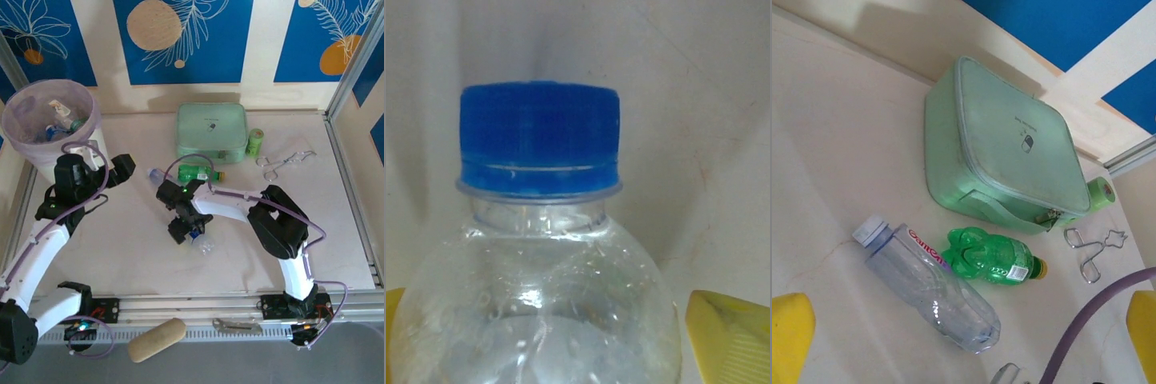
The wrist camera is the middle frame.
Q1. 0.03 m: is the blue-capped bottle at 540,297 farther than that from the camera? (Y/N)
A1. Y

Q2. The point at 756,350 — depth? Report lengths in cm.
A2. About 6.8 cm from the camera.

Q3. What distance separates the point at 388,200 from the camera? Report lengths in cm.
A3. Its depth is about 8.3 cm.

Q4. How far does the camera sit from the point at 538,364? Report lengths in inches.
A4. The depth is 2.5 in.

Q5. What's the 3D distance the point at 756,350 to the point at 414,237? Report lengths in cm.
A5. I'd say 8.9 cm.

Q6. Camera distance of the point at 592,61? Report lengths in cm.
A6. Depth: 7.7 cm.

